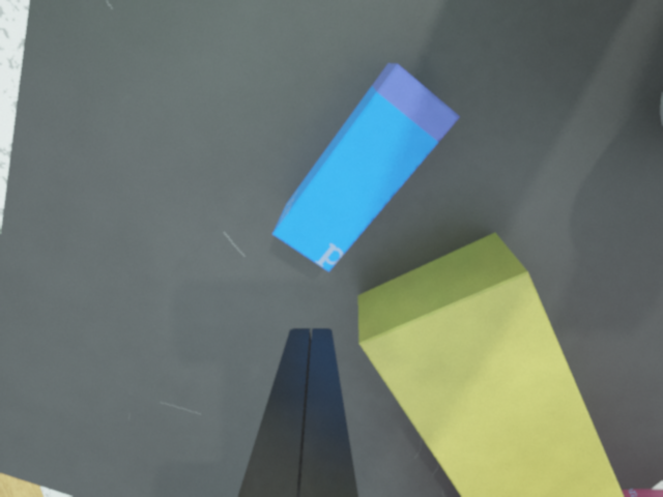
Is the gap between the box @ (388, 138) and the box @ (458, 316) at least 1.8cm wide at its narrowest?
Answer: yes
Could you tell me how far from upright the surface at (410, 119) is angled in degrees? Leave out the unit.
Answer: 90
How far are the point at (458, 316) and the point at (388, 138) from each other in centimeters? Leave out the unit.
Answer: 7.1
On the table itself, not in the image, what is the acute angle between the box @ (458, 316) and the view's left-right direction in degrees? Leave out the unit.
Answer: 60
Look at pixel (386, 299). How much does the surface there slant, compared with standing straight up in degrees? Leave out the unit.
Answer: 0
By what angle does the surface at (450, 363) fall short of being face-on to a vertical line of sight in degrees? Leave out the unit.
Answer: 0
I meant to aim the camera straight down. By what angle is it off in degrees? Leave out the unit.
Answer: 25
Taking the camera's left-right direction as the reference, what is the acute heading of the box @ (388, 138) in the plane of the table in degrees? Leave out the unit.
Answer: 54
